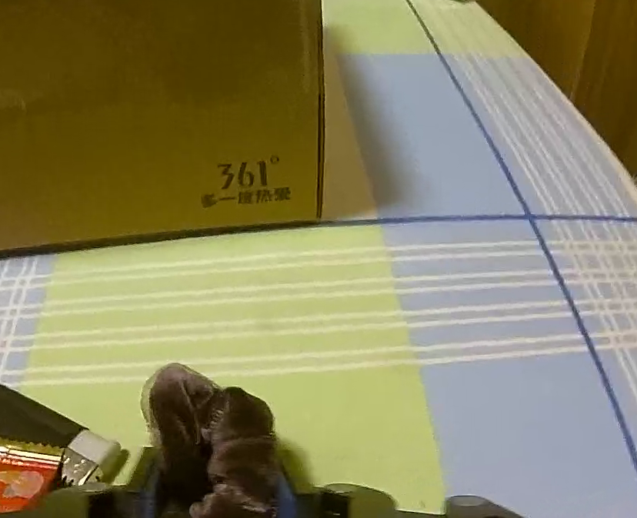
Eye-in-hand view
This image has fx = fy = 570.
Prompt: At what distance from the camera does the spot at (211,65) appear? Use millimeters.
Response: approx. 191 mm

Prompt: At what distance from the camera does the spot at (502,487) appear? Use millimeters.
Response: approx. 169 mm

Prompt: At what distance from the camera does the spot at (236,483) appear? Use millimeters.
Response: approx. 113 mm

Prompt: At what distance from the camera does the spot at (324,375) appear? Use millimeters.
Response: approx. 199 mm

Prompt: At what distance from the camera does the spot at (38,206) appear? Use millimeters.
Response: approx. 221 mm

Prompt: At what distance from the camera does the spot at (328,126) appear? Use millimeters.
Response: approx. 311 mm

